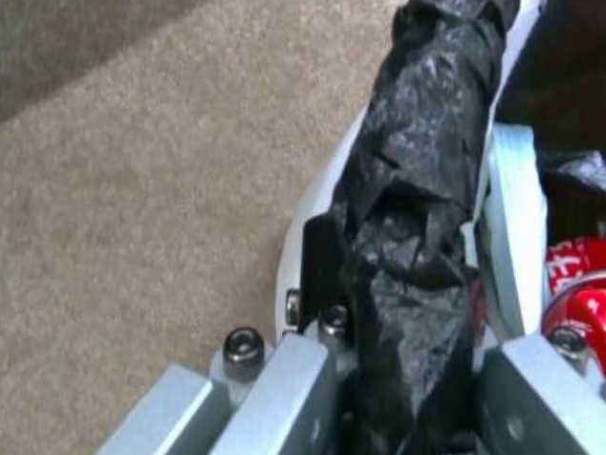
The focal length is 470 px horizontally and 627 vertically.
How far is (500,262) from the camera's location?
0.523 feet

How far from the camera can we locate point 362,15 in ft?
1.574

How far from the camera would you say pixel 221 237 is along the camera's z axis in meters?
0.395

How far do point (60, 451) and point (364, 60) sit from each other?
1.176 ft

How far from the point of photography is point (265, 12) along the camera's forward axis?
1.506ft

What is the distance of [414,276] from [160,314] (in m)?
0.310

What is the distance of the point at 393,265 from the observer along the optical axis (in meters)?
0.094

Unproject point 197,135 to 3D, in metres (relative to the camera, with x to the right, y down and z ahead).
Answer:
(-0.092, -0.061, 0.414)

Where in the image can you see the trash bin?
[530,7]

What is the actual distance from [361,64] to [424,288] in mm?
397

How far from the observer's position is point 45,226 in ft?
1.205

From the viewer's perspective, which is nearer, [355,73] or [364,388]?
[364,388]

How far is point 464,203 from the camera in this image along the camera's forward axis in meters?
0.099

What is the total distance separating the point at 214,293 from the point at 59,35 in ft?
0.712

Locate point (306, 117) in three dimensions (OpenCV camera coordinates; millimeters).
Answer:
(4, -78, 440)

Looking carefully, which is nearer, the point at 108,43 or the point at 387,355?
the point at 387,355

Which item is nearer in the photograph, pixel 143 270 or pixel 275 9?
pixel 143 270

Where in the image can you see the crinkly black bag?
[433, 114]

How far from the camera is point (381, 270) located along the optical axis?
0.309 ft
